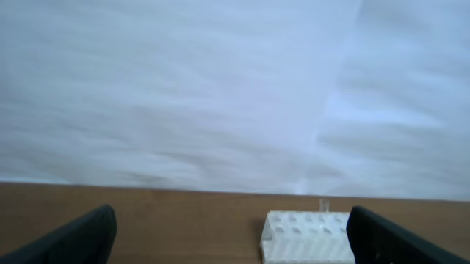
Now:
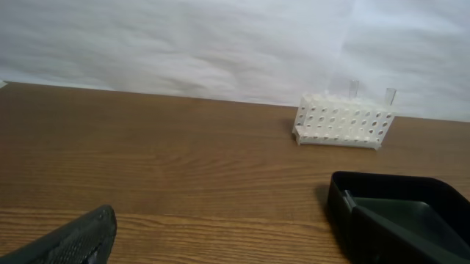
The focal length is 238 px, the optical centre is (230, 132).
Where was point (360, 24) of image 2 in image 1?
[334, 118]
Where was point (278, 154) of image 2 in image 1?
out of view
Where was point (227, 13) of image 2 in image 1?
[185, 112]
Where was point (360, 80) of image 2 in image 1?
[338, 167]
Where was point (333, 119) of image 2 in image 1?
[301, 246]
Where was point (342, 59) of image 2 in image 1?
[317, 150]
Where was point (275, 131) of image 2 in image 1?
[240, 246]
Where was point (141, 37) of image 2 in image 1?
[92, 136]
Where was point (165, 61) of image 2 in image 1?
[122, 157]
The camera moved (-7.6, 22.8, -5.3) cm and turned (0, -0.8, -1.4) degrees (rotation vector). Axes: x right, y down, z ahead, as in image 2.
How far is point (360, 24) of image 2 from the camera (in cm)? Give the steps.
Match in image 1: (334, 118)
Lens distortion: small
Corrected for the turn = (334, 118) rotated by (0, 0.8, 1.4) degrees = (338, 121)
Parallax in y = 121 − 24 = 97 px
Pixels from centre = 121 − 132 = -11 px
Depth = (focal length × move down − pixels from centre × move ahead) ÷ parallax = (238 × 22.8 − (-11) × (-5.3)) ÷ 97 = (5426.4 − 58.3) ÷ 97 = 5368.1 ÷ 97 = 55.3 cm
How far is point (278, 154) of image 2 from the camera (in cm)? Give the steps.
Match in image 1: out of view, so can't triangulate
Depth by eye ≈ 44.7 cm
